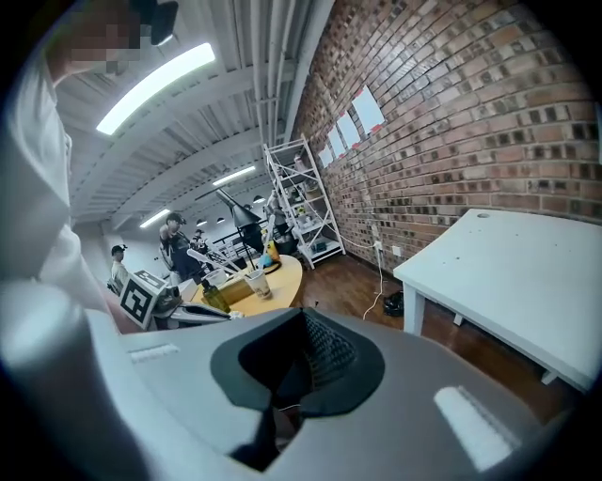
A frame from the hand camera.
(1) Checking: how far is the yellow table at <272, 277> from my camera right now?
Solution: Its depth is about 66.5 centimetres.
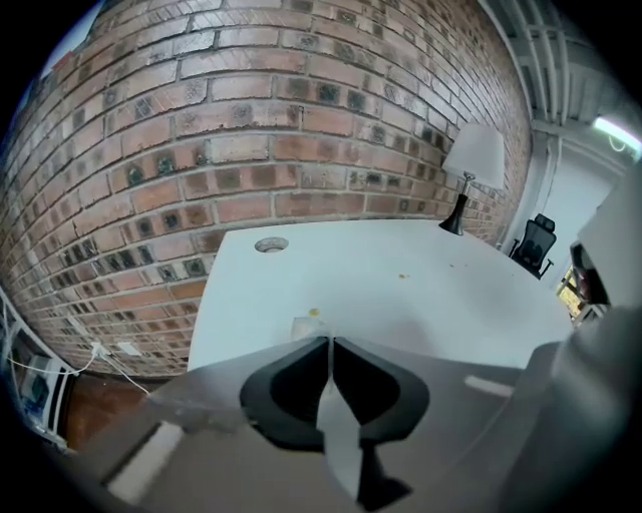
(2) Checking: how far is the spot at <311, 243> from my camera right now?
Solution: Its depth is about 27.0 centimetres.
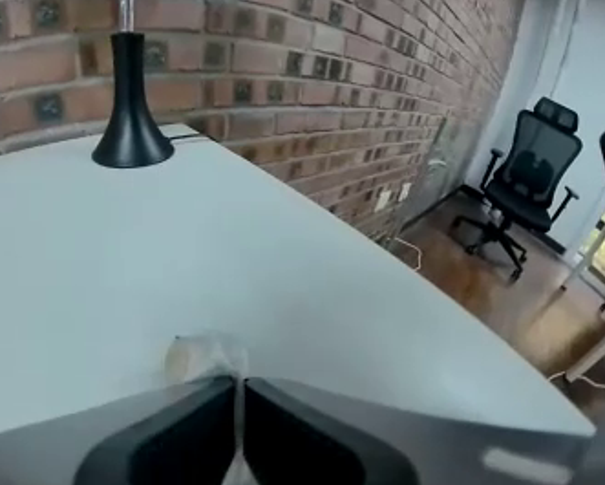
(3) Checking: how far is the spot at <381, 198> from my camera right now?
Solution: Its depth is about 123.7 centimetres.
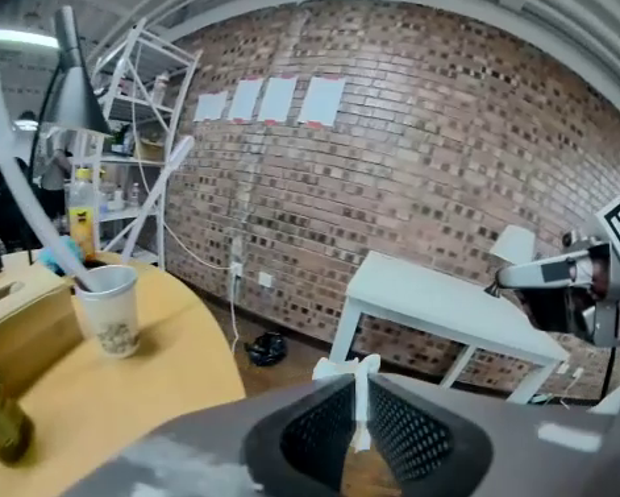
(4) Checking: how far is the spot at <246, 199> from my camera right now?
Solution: Its depth is about 132.6 centimetres.
